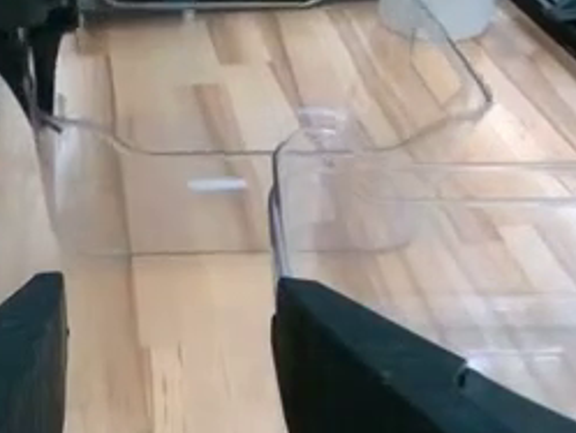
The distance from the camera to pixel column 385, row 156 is 57.1 cm.
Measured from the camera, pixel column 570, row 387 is 43.2 cm away.
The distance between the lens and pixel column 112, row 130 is 56.3 cm.
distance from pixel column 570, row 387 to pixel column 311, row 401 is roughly 36.9 cm
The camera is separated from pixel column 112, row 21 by 69.4 cm.
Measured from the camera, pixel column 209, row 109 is 59.8 cm away.
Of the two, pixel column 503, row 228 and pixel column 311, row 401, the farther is pixel column 503, row 228.
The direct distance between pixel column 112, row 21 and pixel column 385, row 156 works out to 30.0 cm.
